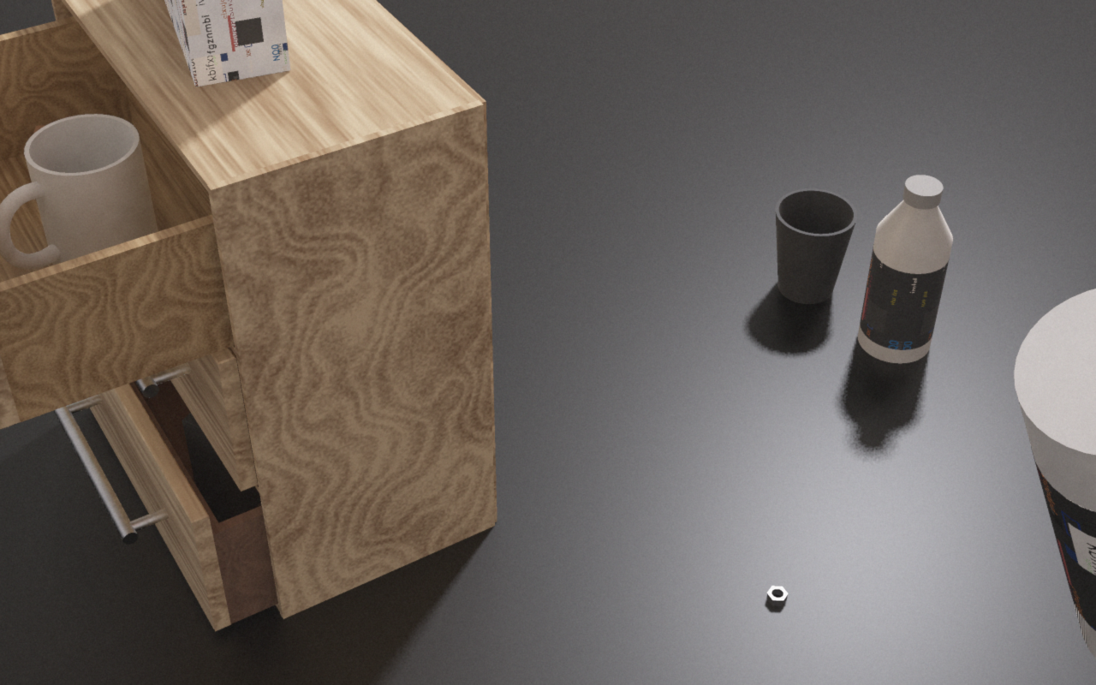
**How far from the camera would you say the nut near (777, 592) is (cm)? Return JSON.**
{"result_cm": 111.7}

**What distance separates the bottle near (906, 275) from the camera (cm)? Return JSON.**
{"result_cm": 125.4}

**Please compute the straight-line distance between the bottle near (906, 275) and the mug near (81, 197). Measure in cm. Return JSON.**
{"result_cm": 65.9}

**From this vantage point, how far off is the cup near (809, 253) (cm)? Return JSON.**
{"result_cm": 132.9}

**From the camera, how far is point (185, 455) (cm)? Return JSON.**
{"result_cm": 121.4}

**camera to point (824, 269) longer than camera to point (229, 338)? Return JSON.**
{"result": true}

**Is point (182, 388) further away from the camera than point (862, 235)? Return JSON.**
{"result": false}

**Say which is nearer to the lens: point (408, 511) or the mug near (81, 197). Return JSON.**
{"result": "mug near (81, 197)"}

